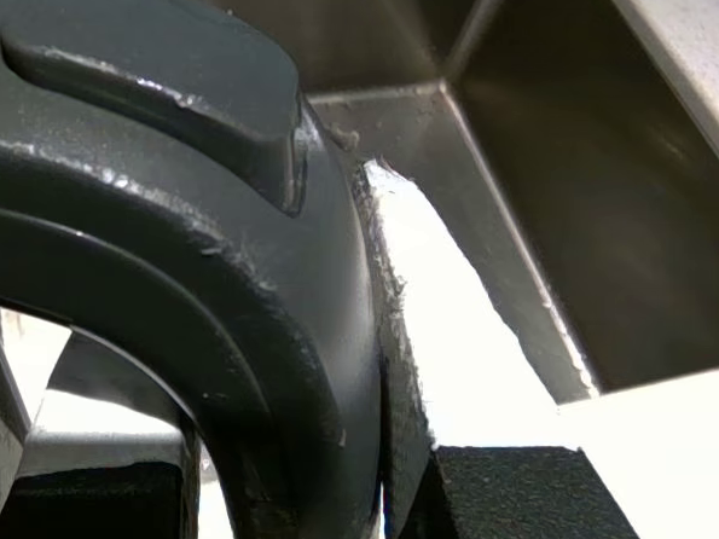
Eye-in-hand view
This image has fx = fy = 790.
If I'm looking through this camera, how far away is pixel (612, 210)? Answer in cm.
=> Approximately 64.5 cm.
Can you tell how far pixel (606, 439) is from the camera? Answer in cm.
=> 42.7 cm or so.
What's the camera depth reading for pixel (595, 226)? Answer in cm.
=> 66.2 cm, roughly.
